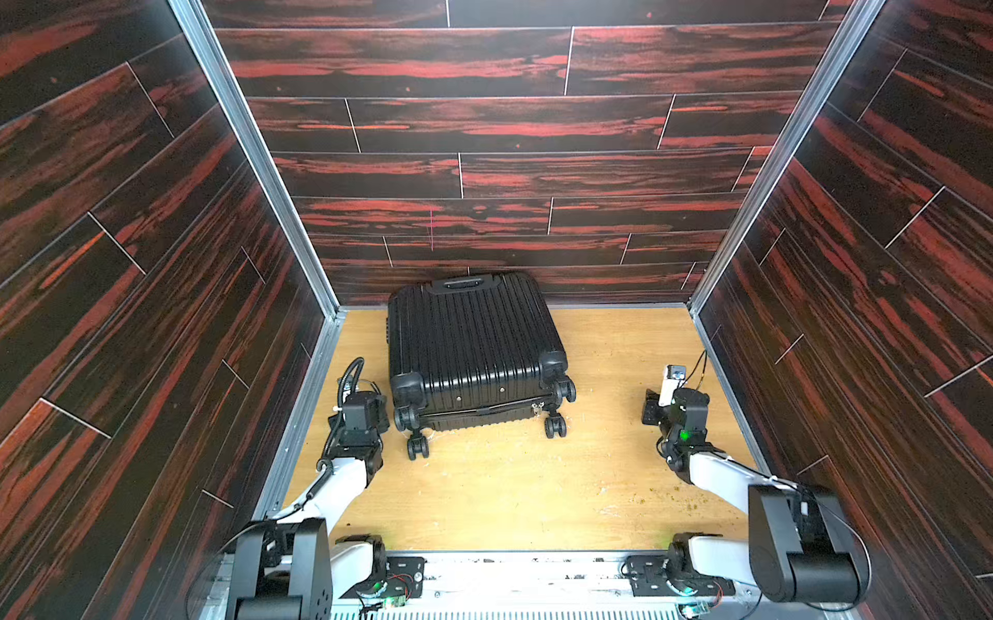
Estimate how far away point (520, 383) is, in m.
0.82
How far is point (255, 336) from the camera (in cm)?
87.2
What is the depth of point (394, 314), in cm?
91.8
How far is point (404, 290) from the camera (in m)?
0.97
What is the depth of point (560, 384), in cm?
80.9
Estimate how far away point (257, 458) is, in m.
0.89
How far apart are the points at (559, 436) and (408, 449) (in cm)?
36.4
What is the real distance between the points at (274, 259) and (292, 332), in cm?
20.0
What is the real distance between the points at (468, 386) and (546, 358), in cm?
18.4
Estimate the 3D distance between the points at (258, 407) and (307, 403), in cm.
15.2
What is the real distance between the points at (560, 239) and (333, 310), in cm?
75.8
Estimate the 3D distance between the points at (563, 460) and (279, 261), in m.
0.88
